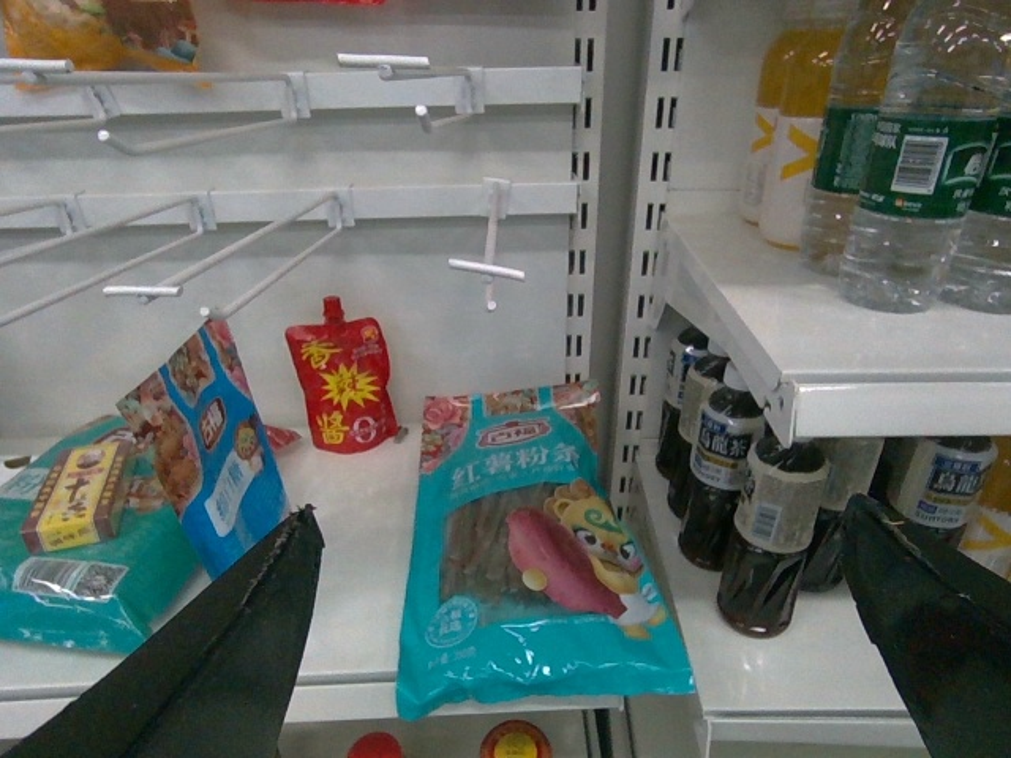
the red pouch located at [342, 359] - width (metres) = 0.09
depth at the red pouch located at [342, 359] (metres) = 0.66
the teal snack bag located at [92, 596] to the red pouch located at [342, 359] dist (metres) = 0.30
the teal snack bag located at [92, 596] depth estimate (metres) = 0.45
